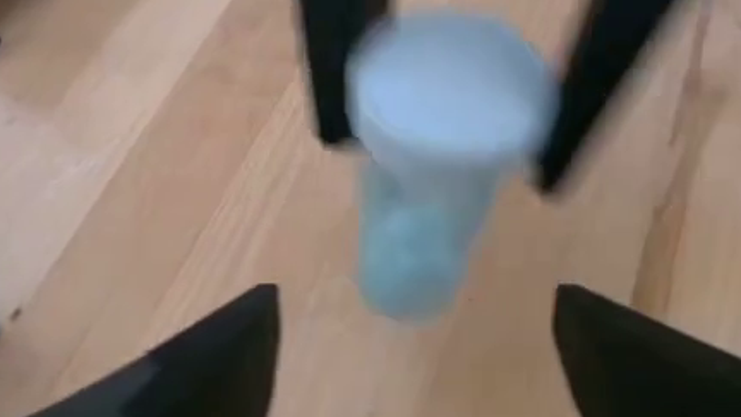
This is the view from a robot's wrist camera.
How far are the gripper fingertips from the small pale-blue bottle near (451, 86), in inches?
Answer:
roughly 2.1 inches
